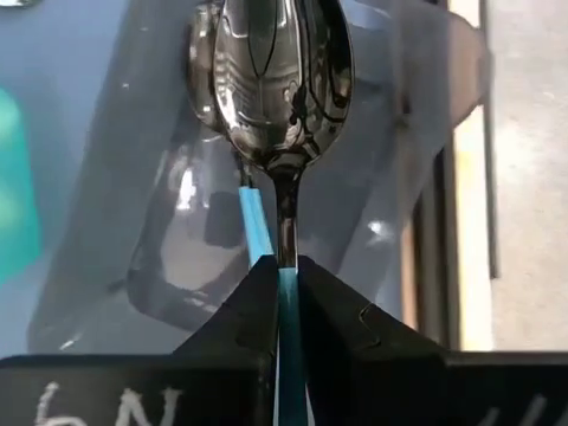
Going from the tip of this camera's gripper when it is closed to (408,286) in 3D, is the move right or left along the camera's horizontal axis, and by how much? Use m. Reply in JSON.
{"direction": "right", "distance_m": 0.069}

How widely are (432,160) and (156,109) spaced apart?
0.535ft

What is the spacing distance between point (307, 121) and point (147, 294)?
7.02 inches

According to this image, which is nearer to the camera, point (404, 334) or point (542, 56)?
point (404, 334)

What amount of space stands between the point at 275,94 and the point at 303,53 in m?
0.013

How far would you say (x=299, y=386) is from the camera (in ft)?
0.275

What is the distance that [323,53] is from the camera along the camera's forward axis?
0.104 m

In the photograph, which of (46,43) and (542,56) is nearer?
(46,43)

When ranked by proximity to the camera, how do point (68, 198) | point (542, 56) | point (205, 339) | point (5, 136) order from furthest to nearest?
point (542, 56)
point (68, 198)
point (5, 136)
point (205, 339)

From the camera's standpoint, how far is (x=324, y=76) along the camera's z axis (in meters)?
0.105

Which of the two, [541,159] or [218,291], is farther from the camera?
[541,159]

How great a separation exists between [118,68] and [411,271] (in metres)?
0.209

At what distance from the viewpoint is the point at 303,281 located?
0.088 metres

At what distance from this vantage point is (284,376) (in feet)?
0.274

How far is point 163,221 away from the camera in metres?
0.233

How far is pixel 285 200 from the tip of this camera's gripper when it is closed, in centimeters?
2.1

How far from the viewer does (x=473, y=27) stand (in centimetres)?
22.2

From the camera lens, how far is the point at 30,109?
0.223 metres

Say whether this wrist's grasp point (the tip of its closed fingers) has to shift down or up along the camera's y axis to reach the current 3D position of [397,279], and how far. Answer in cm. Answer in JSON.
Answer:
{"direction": "down", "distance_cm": 2.1}

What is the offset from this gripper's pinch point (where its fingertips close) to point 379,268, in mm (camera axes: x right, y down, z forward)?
(53, 14, 119)

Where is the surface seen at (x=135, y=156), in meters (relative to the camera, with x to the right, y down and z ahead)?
(-0.091, -0.034, 0.229)

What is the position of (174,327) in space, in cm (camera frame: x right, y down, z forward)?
(-7.0, 7.2, 24.0)

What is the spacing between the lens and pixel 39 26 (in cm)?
21.8

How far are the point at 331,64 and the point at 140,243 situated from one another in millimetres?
175

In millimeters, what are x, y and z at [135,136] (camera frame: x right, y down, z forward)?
(-90, -46, 227)

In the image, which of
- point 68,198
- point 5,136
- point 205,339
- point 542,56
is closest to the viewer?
point 205,339

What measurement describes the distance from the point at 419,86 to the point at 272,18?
145mm
